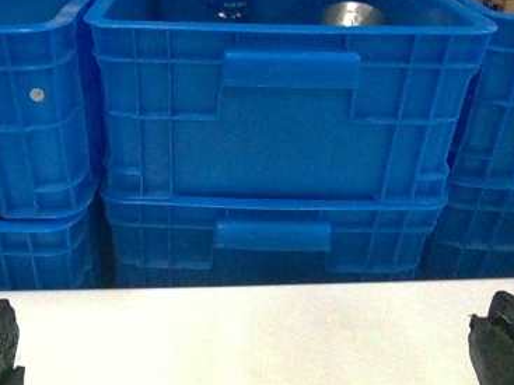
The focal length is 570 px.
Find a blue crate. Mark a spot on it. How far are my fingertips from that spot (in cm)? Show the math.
Where the fingertips would meet: at (253, 307), depth ≈ 10.0 cm
Blue crate: at (279, 105), depth ≈ 45.1 cm
Forward = object depth - fingertip depth = 45.1 - 10.0 = 35.1 cm
Right of the fingertips ≈ 5.1 cm
Down from the fingertips ≈ -8.1 cm
Straight-line distance = sqrt(forward^2 + right^2 + down^2) = sqrt(35.1^2 + 5.1^2 + (-8.1)^2) = 36.4 cm
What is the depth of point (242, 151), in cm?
47.6
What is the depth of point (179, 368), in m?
0.40
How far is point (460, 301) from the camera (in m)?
0.46
